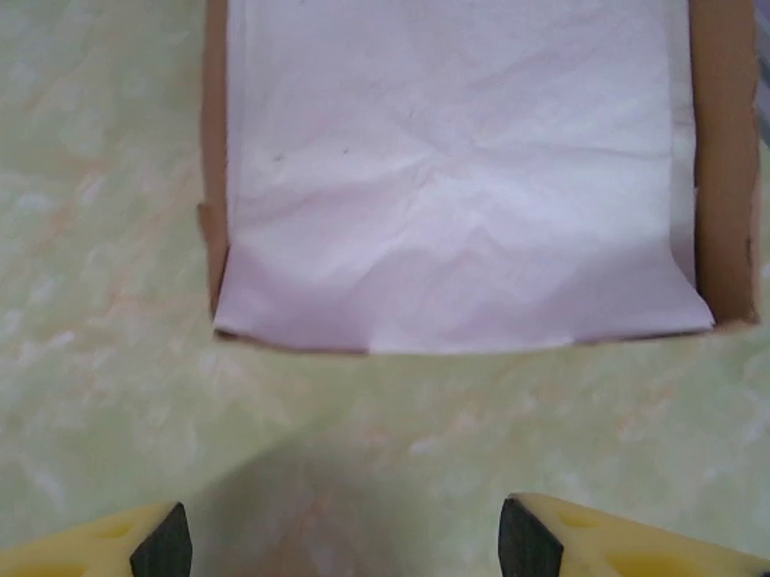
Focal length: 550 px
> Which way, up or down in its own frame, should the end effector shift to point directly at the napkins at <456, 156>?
The gripper should go up.
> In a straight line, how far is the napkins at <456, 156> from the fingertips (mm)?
The napkins at <456, 156> is 194 mm away.
